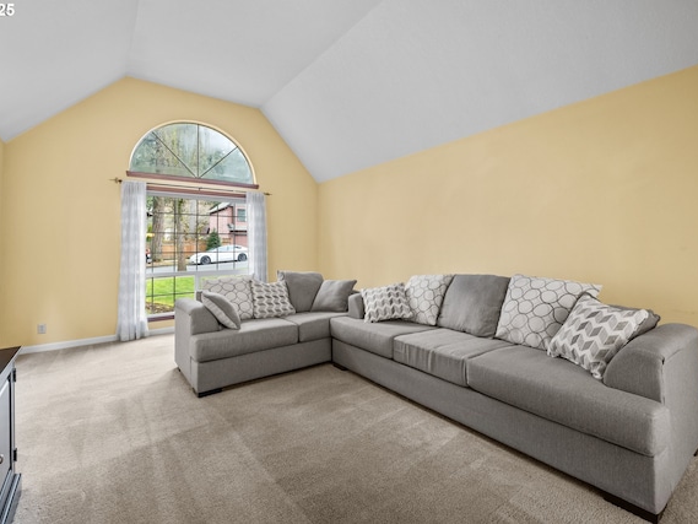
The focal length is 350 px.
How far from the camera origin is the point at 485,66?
3.14m

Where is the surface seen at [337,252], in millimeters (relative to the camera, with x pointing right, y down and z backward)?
(-183, -161, -5837)

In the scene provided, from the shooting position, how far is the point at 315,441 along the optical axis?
2.10 m

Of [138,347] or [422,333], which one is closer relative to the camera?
[422,333]

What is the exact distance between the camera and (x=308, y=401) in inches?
104

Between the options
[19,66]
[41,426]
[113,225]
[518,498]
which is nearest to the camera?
[518,498]

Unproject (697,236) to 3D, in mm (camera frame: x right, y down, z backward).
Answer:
(2387, -176, -2414)

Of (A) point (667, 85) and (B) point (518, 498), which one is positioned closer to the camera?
(B) point (518, 498)

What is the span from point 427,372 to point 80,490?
1998 mm

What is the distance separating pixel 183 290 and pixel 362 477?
4.30m

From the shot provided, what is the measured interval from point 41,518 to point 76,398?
1.50 metres

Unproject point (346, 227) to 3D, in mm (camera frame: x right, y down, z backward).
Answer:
(-40, -548, -5657)

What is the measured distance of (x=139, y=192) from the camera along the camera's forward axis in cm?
458

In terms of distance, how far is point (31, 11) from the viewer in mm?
2406

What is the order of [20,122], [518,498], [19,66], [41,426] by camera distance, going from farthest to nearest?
[20,122]
[19,66]
[41,426]
[518,498]

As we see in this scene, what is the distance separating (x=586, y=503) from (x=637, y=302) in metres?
1.78

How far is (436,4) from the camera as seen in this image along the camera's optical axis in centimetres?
289

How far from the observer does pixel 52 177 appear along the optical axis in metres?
4.15

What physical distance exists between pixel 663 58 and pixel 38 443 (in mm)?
4767

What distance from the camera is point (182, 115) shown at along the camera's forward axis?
502cm

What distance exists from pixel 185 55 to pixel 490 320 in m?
4.33

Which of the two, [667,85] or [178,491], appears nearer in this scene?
[178,491]

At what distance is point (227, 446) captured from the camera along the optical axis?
2066 millimetres
